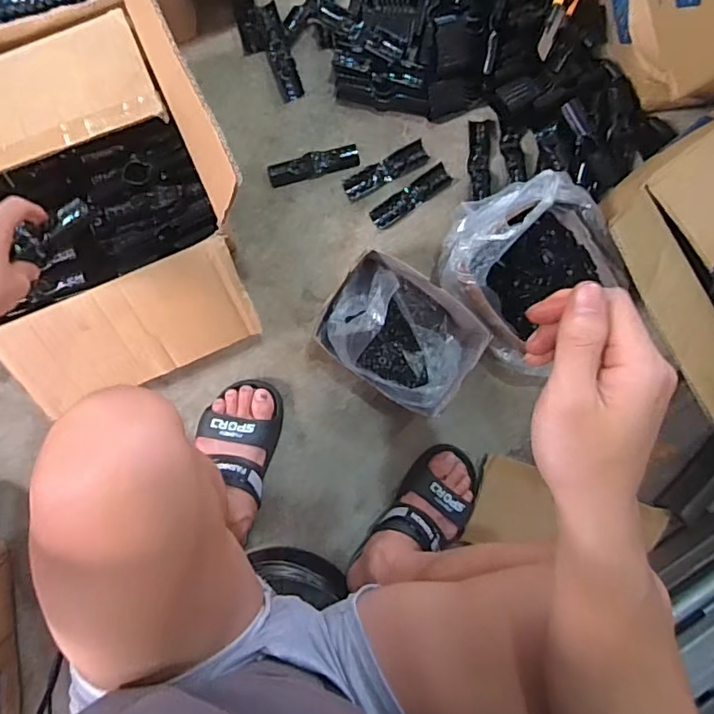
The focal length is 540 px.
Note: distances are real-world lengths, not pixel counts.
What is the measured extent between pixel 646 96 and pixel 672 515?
61.3 centimetres

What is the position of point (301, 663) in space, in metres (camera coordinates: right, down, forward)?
(-0.052, 0.287, 0.509)

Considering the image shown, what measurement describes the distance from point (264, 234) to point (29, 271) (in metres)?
0.330

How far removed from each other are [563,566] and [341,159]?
60.9 cm

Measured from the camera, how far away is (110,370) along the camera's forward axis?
0.680m

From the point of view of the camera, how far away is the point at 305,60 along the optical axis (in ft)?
2.526

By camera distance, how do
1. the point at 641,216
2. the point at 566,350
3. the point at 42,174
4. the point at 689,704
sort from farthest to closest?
the point at 42,174 > the point at 641,216 > the point at 689,704 > the point at 566,350

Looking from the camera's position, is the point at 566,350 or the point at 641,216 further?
the point at 641,216

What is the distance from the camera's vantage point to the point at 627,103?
0.757m

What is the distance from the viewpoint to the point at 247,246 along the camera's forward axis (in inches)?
30.69

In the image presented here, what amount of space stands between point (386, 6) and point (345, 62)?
91mm

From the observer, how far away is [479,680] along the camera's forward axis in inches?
17.38

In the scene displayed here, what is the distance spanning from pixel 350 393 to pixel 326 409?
1.71 inches

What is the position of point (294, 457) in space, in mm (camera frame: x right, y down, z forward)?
(-92, 148, 803)

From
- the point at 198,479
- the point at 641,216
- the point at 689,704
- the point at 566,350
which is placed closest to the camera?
the point at 566,350

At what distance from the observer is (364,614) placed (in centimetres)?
56.9

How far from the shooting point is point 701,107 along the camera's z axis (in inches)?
29.17

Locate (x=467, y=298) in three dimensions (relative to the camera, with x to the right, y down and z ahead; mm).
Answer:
(147, -78, 723)

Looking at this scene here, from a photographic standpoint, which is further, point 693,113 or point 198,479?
point 693,113

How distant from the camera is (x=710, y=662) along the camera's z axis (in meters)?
0.826

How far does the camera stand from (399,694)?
494 millimetres

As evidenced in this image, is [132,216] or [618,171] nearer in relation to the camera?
[132,216]

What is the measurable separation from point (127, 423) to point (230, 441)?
374 mm
